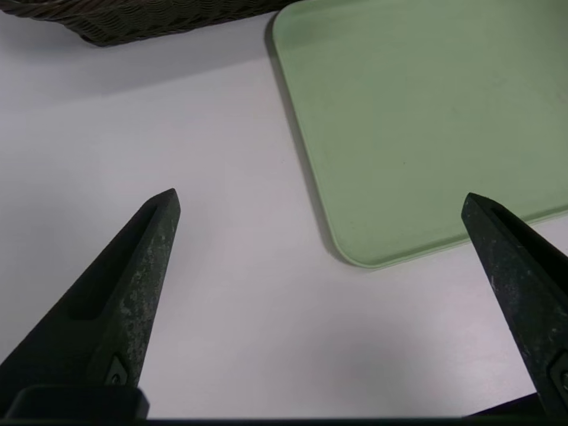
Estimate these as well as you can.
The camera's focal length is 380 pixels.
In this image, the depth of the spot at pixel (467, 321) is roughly 33 cm.
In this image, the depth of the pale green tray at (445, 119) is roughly 37 cm.
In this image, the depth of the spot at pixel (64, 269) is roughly 33 cm.
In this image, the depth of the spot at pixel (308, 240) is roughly 34 cm.
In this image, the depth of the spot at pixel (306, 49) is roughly 38 cm.
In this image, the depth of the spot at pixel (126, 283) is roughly 8 cm.
